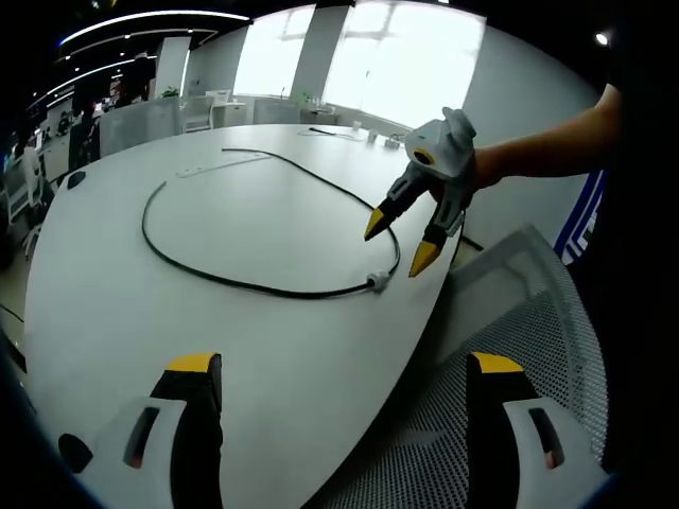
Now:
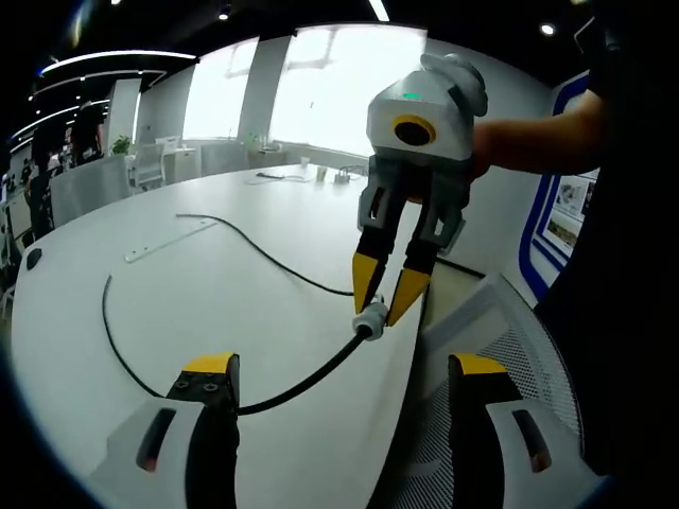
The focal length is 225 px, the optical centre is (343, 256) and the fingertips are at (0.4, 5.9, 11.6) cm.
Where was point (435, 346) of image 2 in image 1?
[463, 285]
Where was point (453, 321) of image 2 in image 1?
[484, 263]
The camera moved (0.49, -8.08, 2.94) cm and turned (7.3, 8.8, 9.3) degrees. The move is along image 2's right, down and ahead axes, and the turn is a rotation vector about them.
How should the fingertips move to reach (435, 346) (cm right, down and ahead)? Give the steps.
Same point in image 1: (463, 285)
Lens distortion: too large to triangulate
Depth ≈ 31.3 cm
Right of the camera ≈ 14.5 cm
Down from the camera ≈ 14.1 cm
From the fingertips = (right, down, depth) - fingertips = (14.5, 14.1, 31.3) - (0.4, 5.9, 11.6) = (14.1, 8.2, 19.7) cm
Between the fingers? no
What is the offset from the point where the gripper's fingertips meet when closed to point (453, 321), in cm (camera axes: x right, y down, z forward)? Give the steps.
Same point in image 1: (484, 263)
Lens distortion: too large to triangulate
Depth ≈ 30.7 cm
Right of the camera ≈ 16.9 cm
Down from the camera ≈ 10.1 cm
From the fingertips = (right, down, depth) - fingertips = (16.9, 10.1, 30.7) - (0.4, 5.9, 11.6) = (16.5, 4.2, 19.1) cm
Between the fingers? no
